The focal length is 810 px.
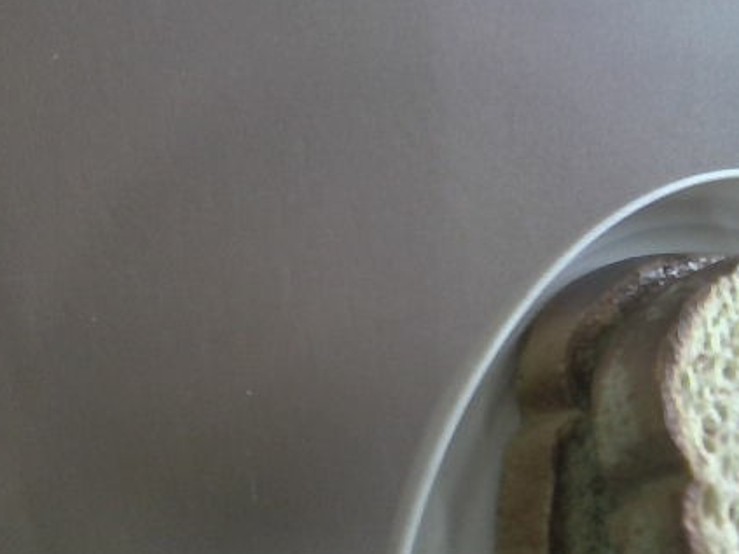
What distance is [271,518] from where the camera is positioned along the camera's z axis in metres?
0.215

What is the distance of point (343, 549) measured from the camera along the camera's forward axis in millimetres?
226

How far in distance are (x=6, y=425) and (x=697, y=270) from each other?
0.488ft

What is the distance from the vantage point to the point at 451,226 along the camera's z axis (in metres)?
0.231

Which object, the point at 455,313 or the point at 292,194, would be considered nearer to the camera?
the point at 292,194

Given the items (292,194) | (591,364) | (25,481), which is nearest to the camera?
(591,364)

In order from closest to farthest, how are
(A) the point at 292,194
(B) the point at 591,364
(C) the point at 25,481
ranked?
1. (B) the point at 591,364
2. (C) the point at 25,481
3. (A) the point at 292,194

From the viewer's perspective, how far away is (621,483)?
14.2cm

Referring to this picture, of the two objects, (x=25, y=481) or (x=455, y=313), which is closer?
(x=25, y=481)

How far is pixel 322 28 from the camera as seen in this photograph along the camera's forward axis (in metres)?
0.205

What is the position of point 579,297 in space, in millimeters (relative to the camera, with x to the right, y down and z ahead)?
(41, 4, 165)

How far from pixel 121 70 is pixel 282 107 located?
0.041 metres

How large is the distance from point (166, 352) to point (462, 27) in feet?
0.389

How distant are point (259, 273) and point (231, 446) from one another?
0.045 m

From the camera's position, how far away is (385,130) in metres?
0.217

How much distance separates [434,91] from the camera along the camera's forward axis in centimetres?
22.3

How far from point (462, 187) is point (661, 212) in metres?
0.059

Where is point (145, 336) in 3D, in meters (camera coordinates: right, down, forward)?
(-0.054, 0.014, 0.193)

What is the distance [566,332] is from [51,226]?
11.3 cm

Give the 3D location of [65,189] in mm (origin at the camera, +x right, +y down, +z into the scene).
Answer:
(-69, -20, 180)

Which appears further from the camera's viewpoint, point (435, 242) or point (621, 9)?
point (621, 9)

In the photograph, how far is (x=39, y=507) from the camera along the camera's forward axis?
18.6 centimetres

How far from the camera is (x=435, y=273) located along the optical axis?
0.230 meters
